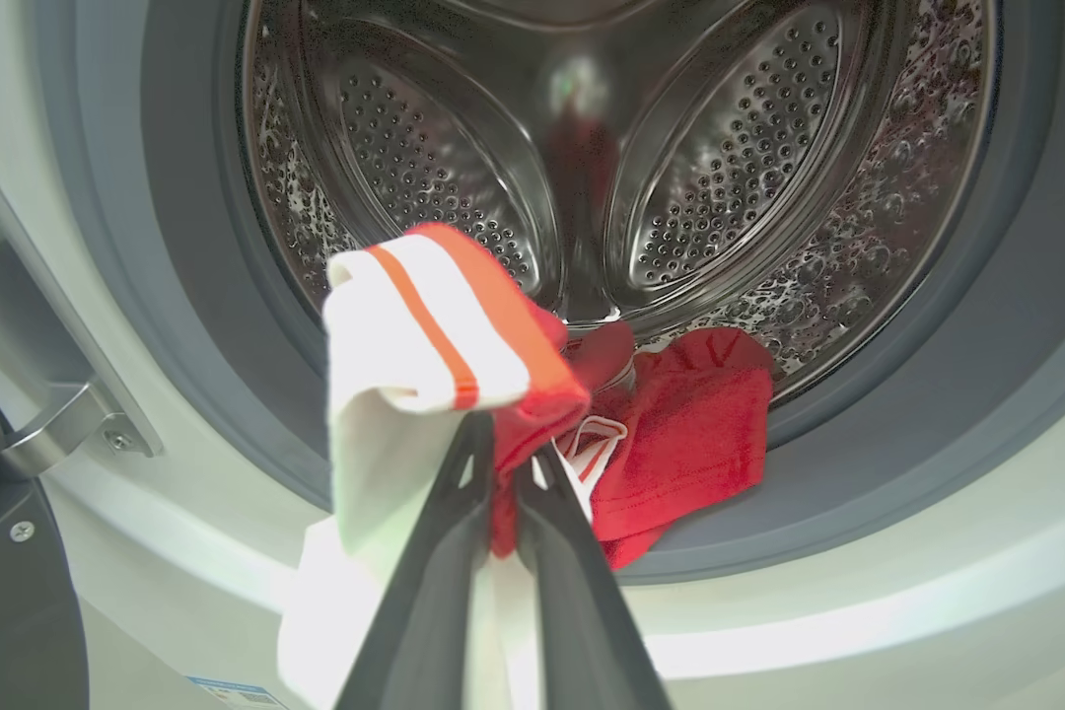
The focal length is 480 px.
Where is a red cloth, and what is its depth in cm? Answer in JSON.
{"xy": [688, 460], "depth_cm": 23.8}
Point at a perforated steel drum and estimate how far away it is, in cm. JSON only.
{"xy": [696, 159], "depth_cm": 43.1}
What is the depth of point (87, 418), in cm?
17.9
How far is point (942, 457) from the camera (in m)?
0.172
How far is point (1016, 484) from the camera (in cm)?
17.3
